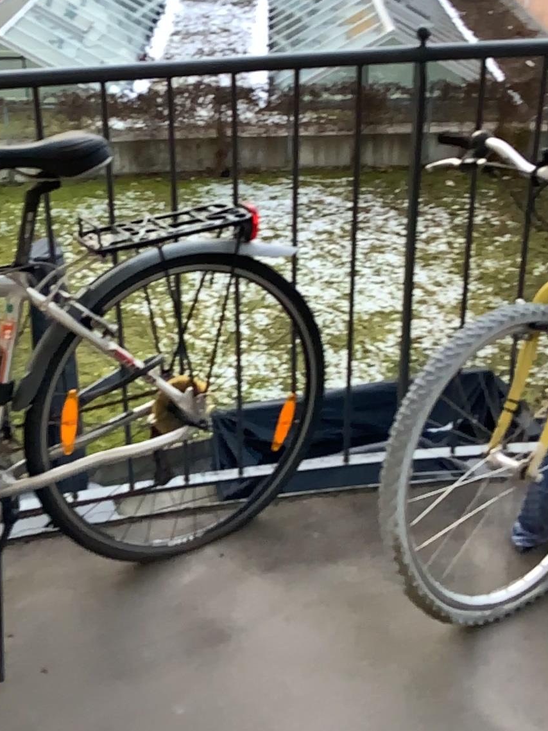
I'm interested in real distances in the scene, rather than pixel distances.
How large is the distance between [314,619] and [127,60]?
1.15 meters

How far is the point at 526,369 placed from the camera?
6.71 ft

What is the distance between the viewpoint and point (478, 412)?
6.45ft

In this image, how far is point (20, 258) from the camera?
184 centimetres

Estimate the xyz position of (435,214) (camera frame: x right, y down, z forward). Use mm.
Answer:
(357, -333, 2240)

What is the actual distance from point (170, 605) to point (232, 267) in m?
0.69

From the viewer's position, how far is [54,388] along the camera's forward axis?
196cm

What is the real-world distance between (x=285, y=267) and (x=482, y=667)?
0.85 meters

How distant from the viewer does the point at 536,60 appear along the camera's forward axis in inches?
79.4

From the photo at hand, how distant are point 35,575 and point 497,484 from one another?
3.19 ft

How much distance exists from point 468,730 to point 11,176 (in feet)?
4.18

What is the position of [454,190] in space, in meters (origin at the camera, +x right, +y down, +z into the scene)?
(0.40, -0.39, 2.25)

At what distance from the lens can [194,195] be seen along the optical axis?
6.72 ft

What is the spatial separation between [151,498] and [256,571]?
30 centimetres

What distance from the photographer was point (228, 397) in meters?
2.22

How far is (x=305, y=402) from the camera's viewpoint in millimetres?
2279

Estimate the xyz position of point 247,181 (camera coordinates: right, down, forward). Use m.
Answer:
(-0.05, -0.37, 2.05)

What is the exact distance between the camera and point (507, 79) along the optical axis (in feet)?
6.73
